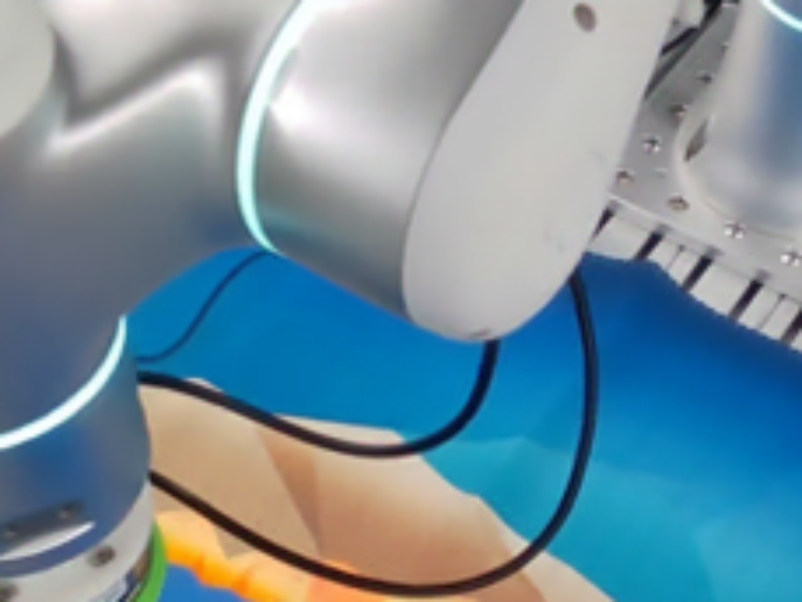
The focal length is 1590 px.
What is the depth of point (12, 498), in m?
0.502
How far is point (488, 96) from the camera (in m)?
0.440
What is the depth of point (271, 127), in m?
0.459
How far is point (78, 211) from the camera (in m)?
0.443
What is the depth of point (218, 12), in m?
0.446
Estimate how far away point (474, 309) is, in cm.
46.5
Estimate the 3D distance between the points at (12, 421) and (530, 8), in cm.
19.6
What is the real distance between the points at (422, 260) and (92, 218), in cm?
9.3
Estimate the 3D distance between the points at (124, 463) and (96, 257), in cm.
9.1
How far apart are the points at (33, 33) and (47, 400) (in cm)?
11.9
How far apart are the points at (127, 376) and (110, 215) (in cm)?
8.5
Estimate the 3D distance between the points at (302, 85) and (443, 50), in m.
0.042
